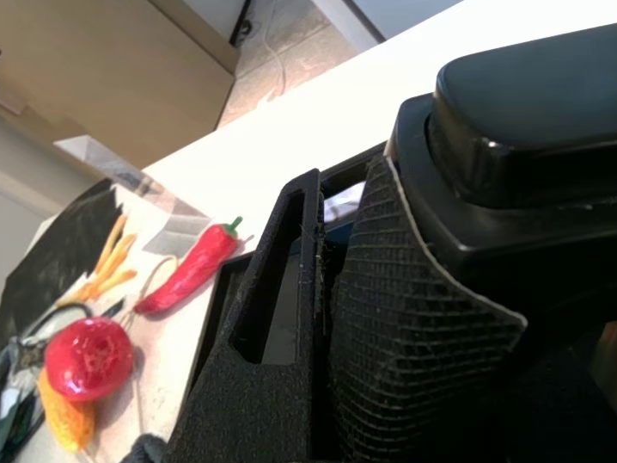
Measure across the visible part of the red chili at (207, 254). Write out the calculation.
Real span ≈ 13.5 cm
Edge pixels: (153, 312), (241, 218)
Span in pixels = √((241 − 153)² + (312 − 218)²) = 129 px
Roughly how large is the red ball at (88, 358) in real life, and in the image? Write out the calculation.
Real span ≈ 8.0 cm
Edge pixels: (45, 369), (132, 349)
Span in pixels = √((132 − 45)² + (369 − 349)²) = 89 px
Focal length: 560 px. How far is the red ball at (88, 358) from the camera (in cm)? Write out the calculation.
Depth = focal length × real span / span in pixels = 560 × 8.0 / 89 = 50.3 cm
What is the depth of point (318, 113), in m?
0.585
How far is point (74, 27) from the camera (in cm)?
242.8
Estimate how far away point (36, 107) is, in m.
2.239
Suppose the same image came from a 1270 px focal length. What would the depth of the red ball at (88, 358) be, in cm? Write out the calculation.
Depth = focal length × real span / span in pixels = 1270 × 8.0 / 89 = 114.2 cm
